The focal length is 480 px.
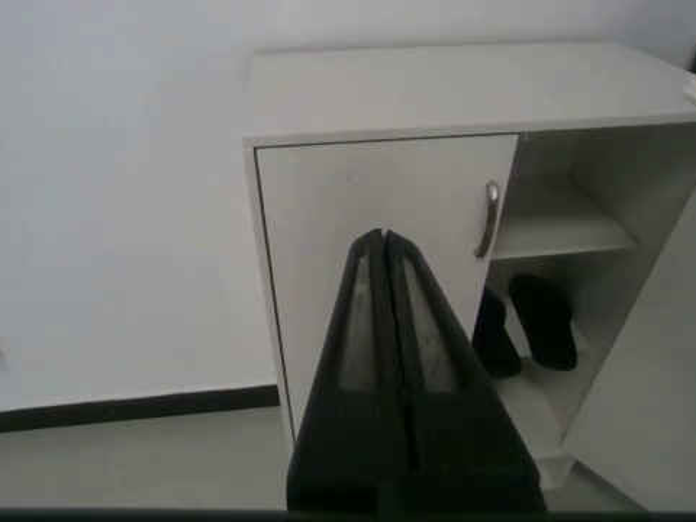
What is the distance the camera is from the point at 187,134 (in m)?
0.639

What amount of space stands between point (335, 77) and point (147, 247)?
1.384 feet

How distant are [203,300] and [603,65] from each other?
2.211ft

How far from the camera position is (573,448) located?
783 millimetres

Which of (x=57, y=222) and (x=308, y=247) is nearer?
(x=308, y=247)

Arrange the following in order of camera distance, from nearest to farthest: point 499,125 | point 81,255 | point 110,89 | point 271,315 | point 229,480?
point 499,125
point 271,315
point 110,89
point 81,255
point 229,480

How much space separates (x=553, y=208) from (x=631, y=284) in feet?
0.471

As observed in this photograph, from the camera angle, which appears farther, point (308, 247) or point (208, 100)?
point (208, 100)

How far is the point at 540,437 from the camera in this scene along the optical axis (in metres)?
0.828

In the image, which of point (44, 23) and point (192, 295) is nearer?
point (44, 23)

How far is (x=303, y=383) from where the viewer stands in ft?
1.844

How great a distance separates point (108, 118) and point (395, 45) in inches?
15.13

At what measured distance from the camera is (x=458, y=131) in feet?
1.304

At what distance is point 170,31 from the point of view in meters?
0.565

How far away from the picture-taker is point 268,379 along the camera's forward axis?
95.9 centimetres

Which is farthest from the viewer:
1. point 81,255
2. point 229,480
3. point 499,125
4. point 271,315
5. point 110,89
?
point 229,480

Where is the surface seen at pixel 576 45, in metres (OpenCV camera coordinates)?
(0.297, -0.280, 0.616)

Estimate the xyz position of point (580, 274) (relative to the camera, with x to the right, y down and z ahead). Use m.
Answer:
(0.362, 0.022, 0.734)

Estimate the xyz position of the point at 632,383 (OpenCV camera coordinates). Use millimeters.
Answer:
(393, 170, 648)

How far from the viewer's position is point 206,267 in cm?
77.3

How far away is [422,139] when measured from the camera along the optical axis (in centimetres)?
39.8

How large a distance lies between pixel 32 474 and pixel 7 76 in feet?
2.428

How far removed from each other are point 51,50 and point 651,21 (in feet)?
2.521
